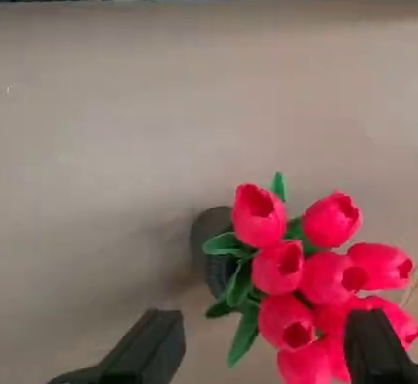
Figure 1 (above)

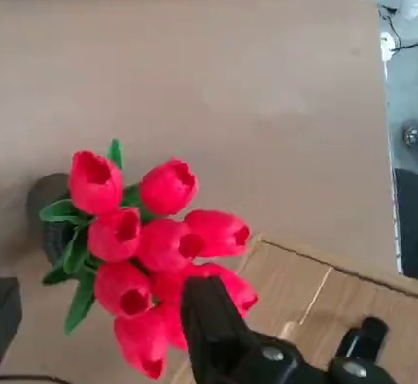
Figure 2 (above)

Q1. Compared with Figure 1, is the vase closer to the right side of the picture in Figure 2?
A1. no

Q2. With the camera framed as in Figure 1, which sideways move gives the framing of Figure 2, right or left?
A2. right

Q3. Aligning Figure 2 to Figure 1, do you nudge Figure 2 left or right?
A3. right

